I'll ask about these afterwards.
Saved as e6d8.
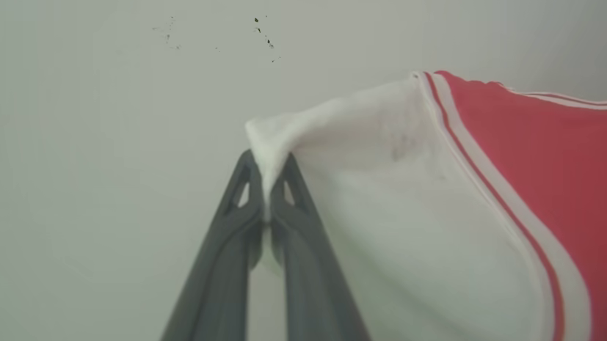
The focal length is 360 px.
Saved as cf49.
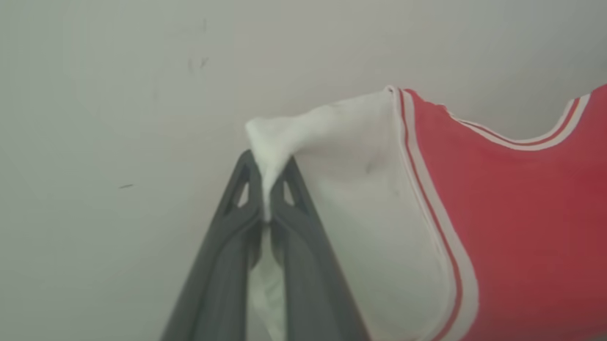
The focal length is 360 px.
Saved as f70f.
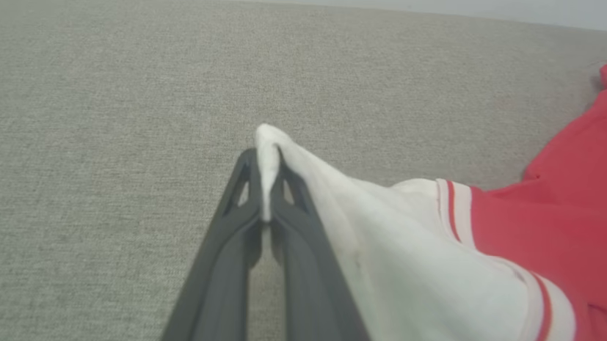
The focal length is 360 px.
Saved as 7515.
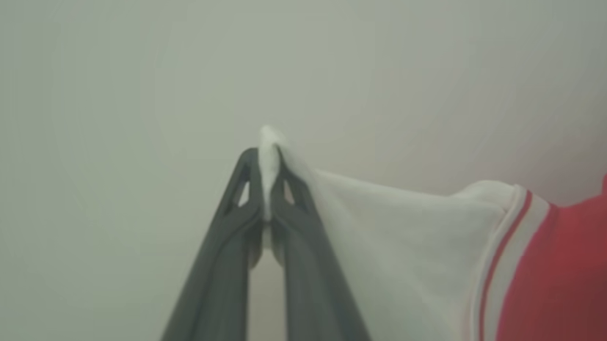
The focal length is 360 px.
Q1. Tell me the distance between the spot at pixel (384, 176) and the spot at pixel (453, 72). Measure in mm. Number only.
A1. 103

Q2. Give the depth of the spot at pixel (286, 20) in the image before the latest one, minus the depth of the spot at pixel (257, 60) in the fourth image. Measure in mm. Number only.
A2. 113

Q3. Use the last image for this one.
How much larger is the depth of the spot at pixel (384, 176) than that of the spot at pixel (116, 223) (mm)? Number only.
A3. 39

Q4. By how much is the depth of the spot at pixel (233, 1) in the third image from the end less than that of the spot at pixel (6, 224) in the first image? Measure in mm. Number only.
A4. 68

